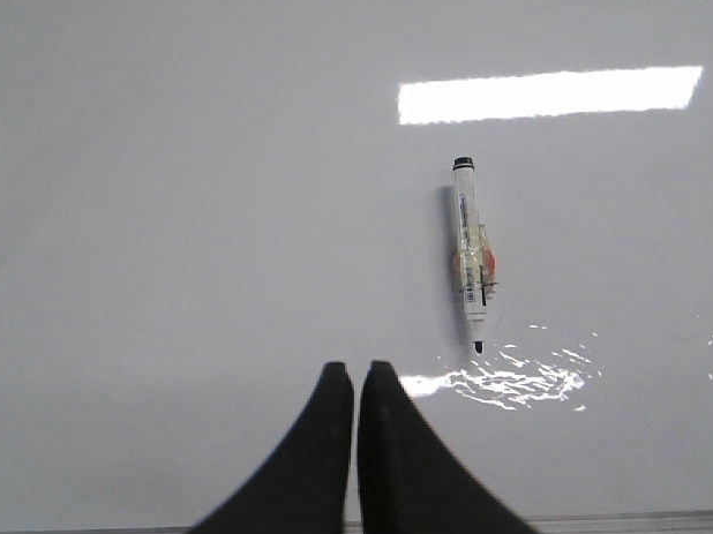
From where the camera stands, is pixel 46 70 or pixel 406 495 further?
pixel 46 70

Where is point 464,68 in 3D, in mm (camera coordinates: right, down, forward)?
(87, -160, 453)

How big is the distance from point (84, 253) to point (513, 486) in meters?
0.336

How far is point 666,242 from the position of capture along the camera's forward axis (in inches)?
16.60

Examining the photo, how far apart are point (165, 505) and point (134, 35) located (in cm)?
35.2

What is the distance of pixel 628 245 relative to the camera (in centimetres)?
42.1

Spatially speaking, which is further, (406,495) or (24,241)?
(24,241)

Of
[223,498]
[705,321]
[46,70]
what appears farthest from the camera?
[46,70]

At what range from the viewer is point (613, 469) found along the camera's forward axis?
0.387 meters

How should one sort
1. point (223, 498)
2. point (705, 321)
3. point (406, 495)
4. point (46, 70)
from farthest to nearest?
1. point (46, 70)
2. point (705, 321)
3. point (223, 498)
4. point (406, 495)

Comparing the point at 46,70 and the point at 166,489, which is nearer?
the point at 166,489

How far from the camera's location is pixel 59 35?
17.74 inches

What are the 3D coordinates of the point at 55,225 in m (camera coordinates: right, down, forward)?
(-0.218, -0.030, 0.415)

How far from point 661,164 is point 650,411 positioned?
7.28 inches

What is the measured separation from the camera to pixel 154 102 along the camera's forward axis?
440mm

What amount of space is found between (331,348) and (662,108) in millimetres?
320

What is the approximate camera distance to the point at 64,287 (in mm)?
405

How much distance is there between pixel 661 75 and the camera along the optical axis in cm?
45.4

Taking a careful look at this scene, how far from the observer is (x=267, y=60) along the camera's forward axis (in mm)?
451

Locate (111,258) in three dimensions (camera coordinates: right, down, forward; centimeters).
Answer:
(-17.6, -0.6, 41.1)

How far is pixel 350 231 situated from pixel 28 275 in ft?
0.753

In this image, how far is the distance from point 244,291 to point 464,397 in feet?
0.559

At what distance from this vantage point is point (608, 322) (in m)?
0.408
